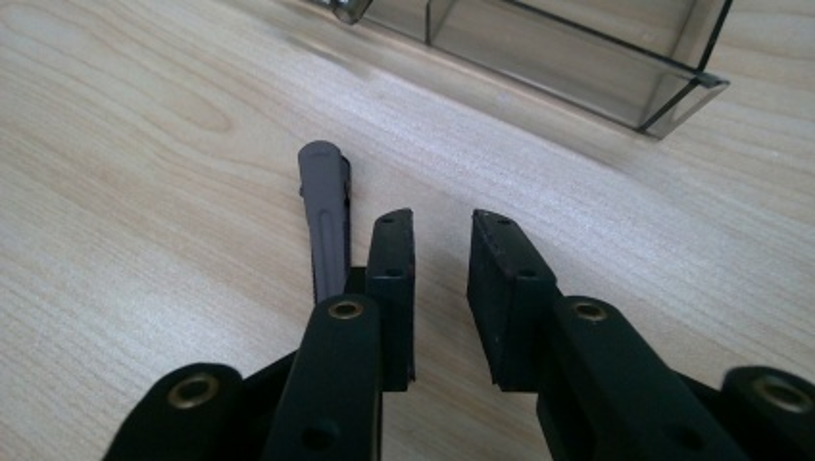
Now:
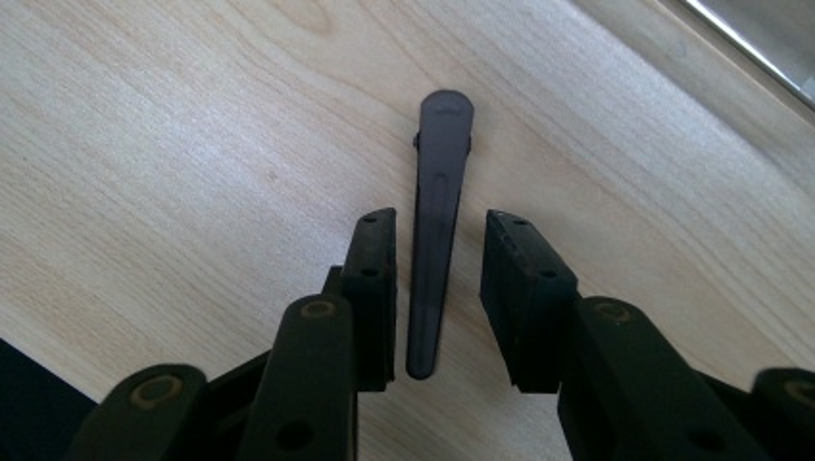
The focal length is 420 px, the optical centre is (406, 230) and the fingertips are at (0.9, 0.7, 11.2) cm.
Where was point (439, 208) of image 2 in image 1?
[329, 242]
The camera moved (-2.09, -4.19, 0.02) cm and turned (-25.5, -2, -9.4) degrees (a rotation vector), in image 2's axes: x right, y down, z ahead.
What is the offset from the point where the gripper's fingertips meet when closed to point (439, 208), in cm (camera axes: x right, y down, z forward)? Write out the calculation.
Same point in image 1: (329, 242)
Lens distortion: small
Without the rotation = (329, 242) rotated by (25.5, 2, 9.4) degrees = (353, 32)
Shift in y = 32 - 208 = -176 px
Pixels from centre = 32 - 230 = -198 px
Depth = (focal length * move down - pixels from centre * move ahead) / shift = (420 * (-4.19) - (-198) * 0.02) / (-176) = (-1759.8 - (-3.96)) / (-176) = -1755.84 / (-176) = 10.0 cm
Right of the camera = (x - centre x) * depth / focal length = (439 - 406) * 10.0 / 420 = 0.8 cm
Down from the camera = (y - centre y) * depth / focal length = (208 - 230) * 10.0 / 420 = -0.5 cm
Offset = (right, down, depth) - fingertips = (0.8, -0.5, 10.0) - (0.9, 0.7, 11.2) = (-0.1, -1.2, -1.2) cm
Between the fingers? maybe
